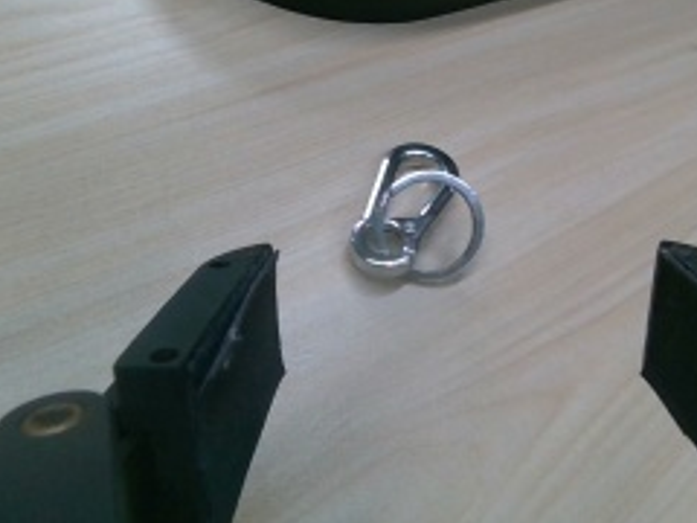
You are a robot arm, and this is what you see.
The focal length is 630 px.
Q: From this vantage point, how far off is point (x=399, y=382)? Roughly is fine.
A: Around 0.16 m.
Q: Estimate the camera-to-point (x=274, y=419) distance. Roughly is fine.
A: Around 0.15 m.
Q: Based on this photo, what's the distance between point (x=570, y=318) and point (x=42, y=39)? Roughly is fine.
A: Around 0.17 m.
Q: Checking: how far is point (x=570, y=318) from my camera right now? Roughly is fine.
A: Around 0.18 m.
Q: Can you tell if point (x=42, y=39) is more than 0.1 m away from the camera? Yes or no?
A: Yes.
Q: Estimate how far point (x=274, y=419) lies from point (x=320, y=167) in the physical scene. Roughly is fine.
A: Around 0.07 m.
